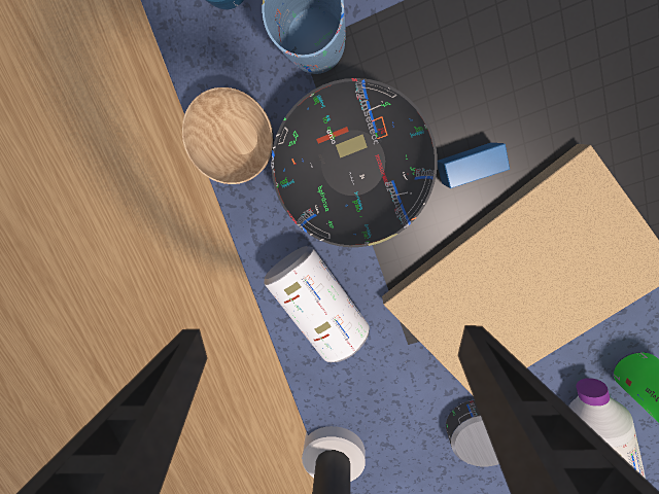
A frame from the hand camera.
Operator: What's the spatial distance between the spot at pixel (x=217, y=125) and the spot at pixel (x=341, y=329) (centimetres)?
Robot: 25.1
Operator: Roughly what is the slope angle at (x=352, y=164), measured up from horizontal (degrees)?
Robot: 0
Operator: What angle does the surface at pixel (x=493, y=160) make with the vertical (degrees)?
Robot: 90
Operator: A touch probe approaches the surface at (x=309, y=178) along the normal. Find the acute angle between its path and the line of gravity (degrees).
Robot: 40
